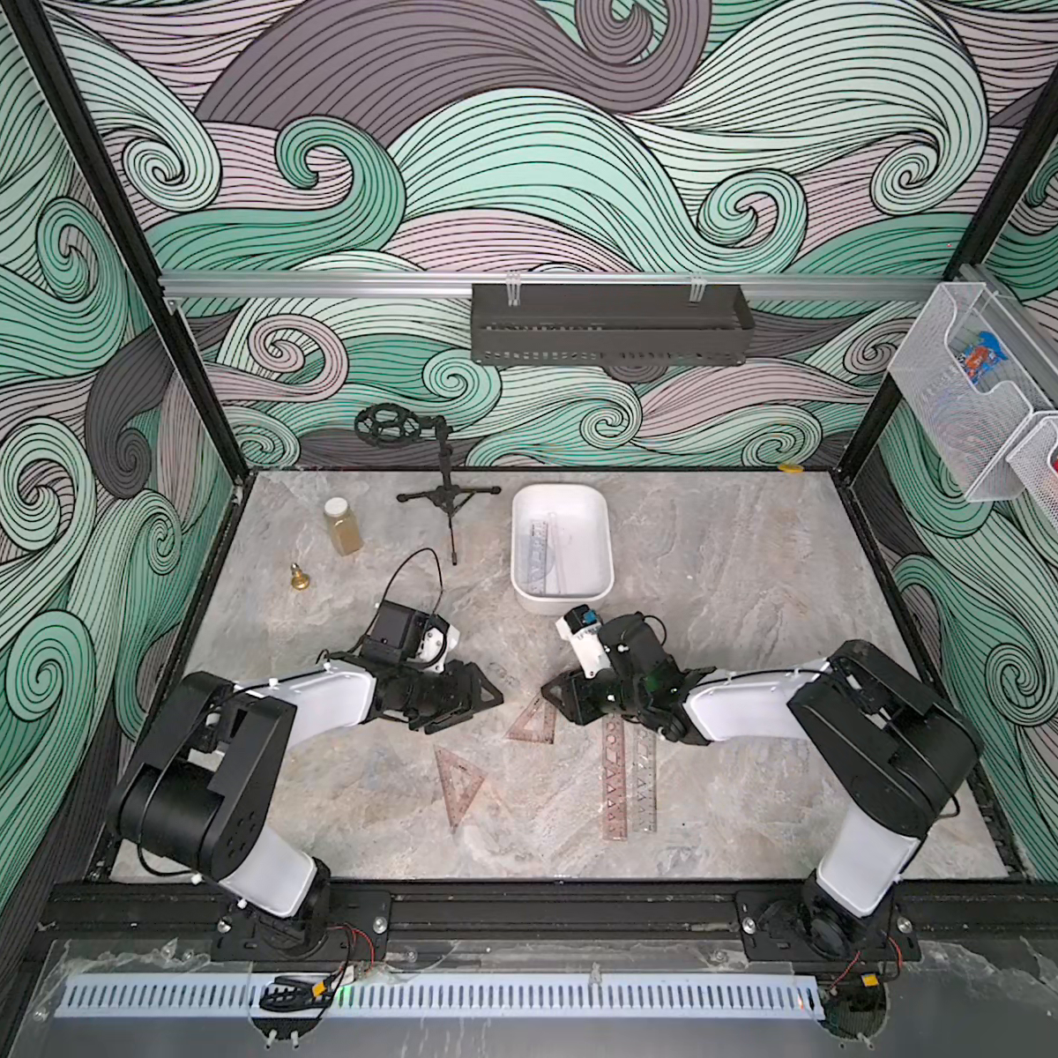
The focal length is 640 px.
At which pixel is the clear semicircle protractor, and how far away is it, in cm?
(540, 553), 110.7 cm
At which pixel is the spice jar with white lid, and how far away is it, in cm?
(346, 540), 108.7 cm
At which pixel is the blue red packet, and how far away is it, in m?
(980, 358), 0.853 m
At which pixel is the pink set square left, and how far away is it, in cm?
(461, 783), 85.6 cm
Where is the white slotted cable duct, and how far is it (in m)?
(795, 995), 0.705 m
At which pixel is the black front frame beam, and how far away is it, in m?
(48, 910), 0.763 m
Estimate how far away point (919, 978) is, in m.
0.721
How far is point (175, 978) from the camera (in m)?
0.723
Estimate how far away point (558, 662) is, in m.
0.981
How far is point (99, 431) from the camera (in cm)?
87.0
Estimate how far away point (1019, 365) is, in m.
0.812
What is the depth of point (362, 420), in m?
0.960
